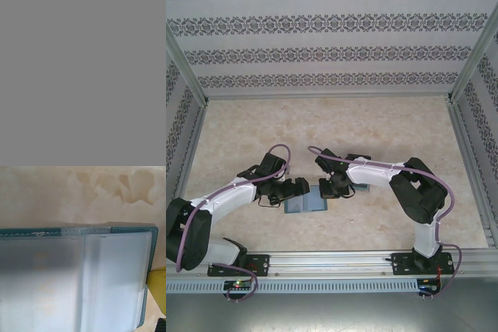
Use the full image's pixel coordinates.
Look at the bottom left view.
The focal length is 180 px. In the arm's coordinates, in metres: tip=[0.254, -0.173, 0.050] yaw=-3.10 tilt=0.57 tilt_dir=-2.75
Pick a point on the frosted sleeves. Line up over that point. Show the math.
Frosted sleeves: at (66, 296)
Where the gripper would land: (51, 303)
Offset right in the image ≈ 0.012 m
Offset up in the image ≈ 0.001 m
Image right, in the arm's axes = (cos(yaw), sin(yaw)) = (cos(-3.10), sin(-3.10)) = (-0.999, -0.042)
Image up, in the arm's axes = (-sin(yaw), cos(yaw)) = (0.042, -0.999)
Move = offset right × image right + offset up × image up = 0.012 × (-0.999, -0.042) + 0.001 × (0.042, -0.999) = (-0.012, -0.002) m
Target = tip + move = (0.254, -0.173) + (-0.012, -0.002) = (0.242, -0.175) m
Distance to move = √((-0.012)² + (-0.002)²) = 0.012 m
Lined up before the move (within 0.02 m)? 0.012 < 0.02, so yes
